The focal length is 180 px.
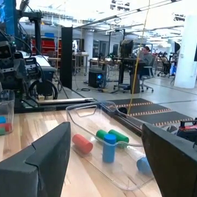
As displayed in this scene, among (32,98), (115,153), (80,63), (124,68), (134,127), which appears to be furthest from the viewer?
(80,63)

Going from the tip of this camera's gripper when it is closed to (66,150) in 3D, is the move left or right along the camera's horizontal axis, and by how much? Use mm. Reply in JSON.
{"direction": "left", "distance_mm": 24}

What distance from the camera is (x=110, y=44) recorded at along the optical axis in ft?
19.740

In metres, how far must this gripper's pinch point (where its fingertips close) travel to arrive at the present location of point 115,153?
0.382

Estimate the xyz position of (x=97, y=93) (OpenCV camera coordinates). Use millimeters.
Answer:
(-28, -131, 5014)

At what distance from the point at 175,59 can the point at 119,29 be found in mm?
2142

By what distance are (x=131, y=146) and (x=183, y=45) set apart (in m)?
5.942

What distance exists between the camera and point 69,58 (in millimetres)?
4281

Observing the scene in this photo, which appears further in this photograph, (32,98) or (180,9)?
(180,9)

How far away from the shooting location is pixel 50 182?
0.070 metres

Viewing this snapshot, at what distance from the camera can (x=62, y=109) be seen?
30.98 inches

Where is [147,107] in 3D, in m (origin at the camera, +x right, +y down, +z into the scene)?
(1.116, 0.219, 4.097)

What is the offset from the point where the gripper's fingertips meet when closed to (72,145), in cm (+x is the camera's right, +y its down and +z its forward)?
(-8.0, 11.2, 37.7)

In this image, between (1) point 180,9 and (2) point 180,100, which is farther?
(1) point 180,9

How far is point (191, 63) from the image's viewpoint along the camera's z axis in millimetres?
5533

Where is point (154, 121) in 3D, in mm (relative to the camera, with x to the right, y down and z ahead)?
(1016, 427, 3287)

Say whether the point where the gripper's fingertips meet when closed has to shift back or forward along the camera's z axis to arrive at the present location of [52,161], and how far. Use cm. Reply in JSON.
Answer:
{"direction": "back", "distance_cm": 3.7}

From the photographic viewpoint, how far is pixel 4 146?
1.488 ft

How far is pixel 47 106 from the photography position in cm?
77.5

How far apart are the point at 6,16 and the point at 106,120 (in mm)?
861

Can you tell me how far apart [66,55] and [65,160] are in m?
4.362

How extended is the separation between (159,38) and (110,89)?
2559 mm

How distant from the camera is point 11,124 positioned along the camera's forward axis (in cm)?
56.0

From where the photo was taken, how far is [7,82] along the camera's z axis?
649mm

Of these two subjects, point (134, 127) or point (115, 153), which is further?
point (134, 127)

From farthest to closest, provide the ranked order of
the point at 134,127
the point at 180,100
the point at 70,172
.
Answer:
1. the point at 180,100
2. the point at 134,127
3. the point at 70,172

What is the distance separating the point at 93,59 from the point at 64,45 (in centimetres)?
170.4
